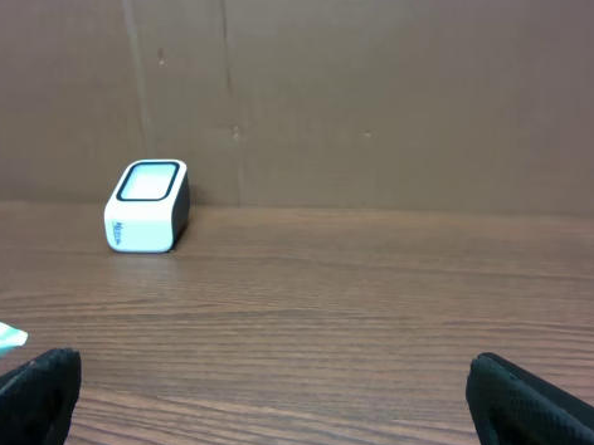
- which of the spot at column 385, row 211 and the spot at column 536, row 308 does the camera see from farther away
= spot at column 385, row 211
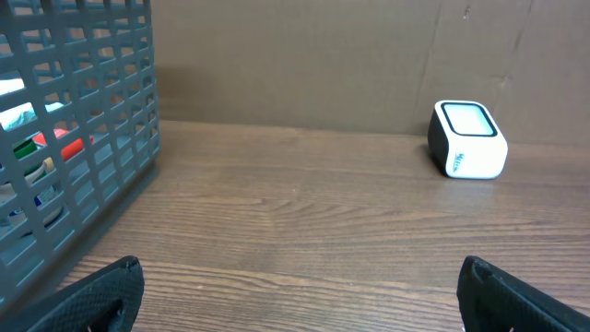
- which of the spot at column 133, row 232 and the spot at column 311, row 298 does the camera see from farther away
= spot at column 133, row 232
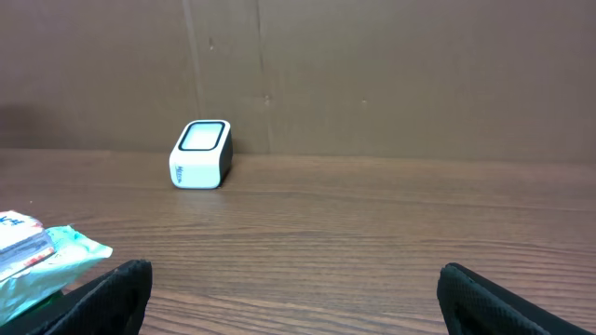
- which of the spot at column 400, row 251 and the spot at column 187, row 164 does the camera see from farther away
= spot at column 187, row 164
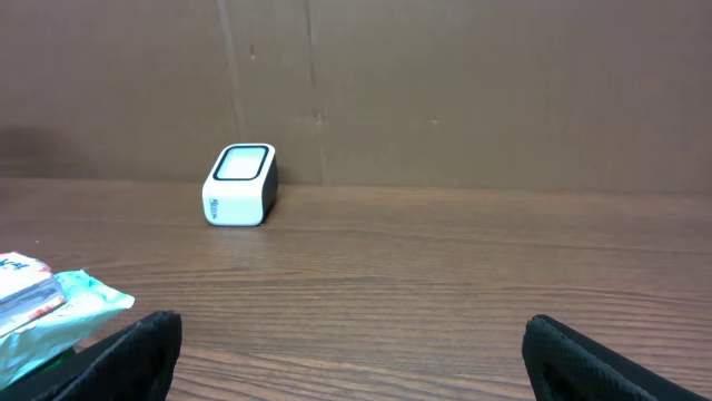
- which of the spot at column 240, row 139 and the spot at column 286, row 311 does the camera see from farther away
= spot at column 240, row 139
